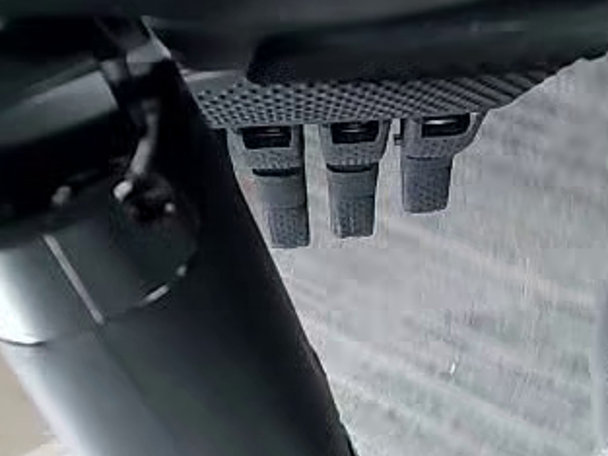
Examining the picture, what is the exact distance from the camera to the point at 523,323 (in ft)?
2.014

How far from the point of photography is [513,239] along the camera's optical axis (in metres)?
0.610

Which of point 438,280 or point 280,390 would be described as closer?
point 280,390

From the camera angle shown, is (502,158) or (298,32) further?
(502,158)

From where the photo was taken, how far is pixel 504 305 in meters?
0.621

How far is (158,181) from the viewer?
0.062 m

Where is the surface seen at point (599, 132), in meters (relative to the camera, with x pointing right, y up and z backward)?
(0.275, 0.087, -0.568)

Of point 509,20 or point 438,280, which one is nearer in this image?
point 509,20

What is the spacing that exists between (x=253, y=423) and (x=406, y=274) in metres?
0.601

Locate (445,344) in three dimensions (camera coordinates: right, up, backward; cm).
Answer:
(16.0, -13.1, -65.2)

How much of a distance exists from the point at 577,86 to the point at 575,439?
0.356 meters

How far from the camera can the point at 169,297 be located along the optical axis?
0.064 m

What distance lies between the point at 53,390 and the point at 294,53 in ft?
0.154

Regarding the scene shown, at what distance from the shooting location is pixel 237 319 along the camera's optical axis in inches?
2.78

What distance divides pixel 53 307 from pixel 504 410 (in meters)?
0.652

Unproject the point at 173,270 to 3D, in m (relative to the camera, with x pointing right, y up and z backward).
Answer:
(-0.014, -0.005, -0.064)

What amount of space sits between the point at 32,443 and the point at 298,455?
762 millimetres

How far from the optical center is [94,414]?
68mm

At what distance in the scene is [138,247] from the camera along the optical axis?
6.1 centimetres

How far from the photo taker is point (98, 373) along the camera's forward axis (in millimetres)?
65
